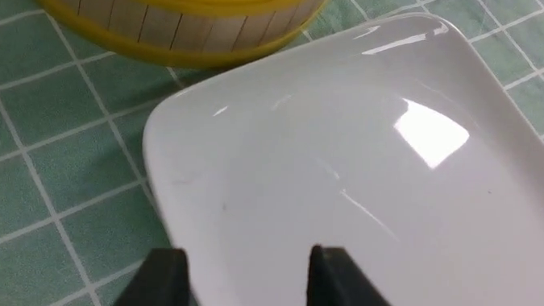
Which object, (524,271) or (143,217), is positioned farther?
(524,271)

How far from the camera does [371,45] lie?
0.459 m

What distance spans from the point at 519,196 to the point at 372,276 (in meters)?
0.117

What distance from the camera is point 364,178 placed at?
0.424m

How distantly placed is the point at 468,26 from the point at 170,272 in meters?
0.452

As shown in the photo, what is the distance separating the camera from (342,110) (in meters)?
0.439

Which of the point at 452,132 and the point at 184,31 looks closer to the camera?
the point at 184,31

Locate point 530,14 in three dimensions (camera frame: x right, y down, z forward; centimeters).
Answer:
(18.8, -10.2, 54.2)

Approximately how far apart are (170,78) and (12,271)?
140 mm

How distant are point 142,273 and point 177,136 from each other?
28.9 centimetres

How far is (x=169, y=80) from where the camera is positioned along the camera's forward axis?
0.418 m

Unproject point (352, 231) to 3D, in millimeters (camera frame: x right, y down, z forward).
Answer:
(44, 43, 406)

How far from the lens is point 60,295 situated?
0.346 m

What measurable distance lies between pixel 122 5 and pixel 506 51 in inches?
11.00

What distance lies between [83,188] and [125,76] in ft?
0.242

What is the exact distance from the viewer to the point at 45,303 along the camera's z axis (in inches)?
13.47

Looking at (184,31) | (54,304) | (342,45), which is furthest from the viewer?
(342,45)

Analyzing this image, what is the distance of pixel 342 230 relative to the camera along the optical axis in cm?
40.4

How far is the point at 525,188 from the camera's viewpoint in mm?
457

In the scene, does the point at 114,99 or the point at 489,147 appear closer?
the point at 114,99

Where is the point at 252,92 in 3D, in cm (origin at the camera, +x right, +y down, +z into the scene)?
(-1.1, -3.5, 41.7)

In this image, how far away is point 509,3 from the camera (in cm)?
54.0

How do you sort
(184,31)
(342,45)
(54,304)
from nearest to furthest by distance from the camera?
(54,304) < (184,31) < (342,45)
